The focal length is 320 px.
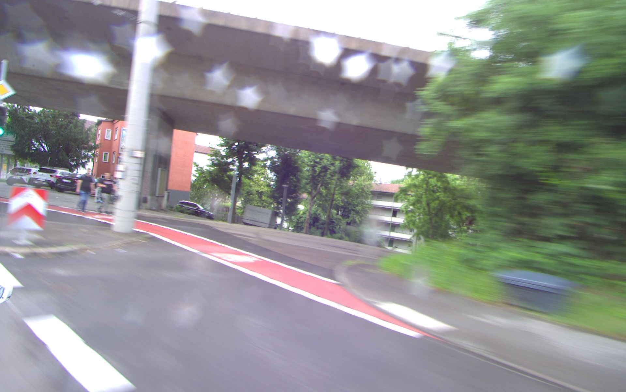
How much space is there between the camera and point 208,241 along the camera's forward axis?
11738mm

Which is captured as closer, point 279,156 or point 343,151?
point 343,151

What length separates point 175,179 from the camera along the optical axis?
136 feet

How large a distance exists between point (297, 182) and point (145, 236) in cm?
2622

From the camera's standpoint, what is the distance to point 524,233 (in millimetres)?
8986

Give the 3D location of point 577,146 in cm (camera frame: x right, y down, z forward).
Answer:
(583, -124, 711)

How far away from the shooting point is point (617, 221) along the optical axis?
7.25 m

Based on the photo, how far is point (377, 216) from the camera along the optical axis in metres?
60.6

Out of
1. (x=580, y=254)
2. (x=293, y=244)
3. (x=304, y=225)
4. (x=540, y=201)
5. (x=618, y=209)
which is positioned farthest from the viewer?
(x=304, y=225)

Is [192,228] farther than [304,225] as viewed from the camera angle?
No

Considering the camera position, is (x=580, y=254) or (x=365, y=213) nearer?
(x=580, y=254)

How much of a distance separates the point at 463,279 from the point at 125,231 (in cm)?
959

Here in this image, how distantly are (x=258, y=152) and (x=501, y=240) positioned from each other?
2991 cm

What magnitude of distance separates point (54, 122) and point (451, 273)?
3995 centimetres

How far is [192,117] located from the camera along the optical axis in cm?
2273

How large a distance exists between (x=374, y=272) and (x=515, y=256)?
360cm

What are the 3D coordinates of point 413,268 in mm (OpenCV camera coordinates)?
(2707, 1665, 8785)

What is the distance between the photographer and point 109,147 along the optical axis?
40810mm

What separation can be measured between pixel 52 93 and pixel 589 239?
28187mm

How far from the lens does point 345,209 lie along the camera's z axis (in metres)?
57.8

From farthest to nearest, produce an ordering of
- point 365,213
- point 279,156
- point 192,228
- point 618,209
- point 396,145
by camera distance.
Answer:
point 365,213 > point 279,156 > point 396,145 > point 192,228 > point 618,209

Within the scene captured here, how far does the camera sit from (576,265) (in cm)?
700

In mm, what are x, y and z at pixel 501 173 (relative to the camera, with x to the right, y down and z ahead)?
(4947, -795, 8495)
